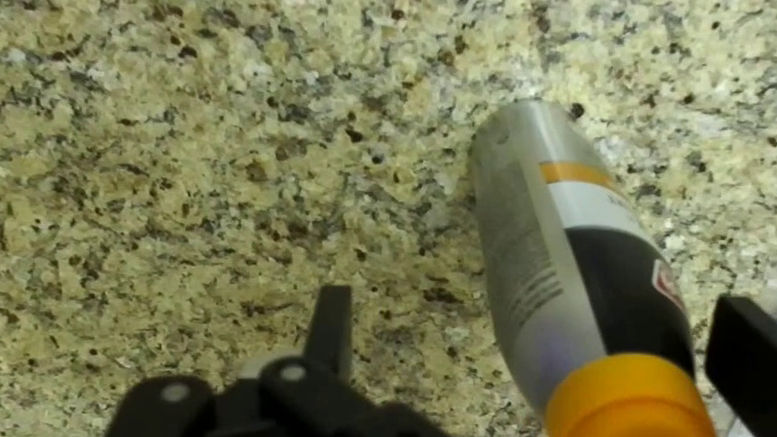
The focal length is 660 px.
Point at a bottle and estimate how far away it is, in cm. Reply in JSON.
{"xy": [589, 314], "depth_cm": 15.9}
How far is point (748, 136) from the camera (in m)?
0.291
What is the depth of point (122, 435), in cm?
9.6
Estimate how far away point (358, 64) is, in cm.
28.3
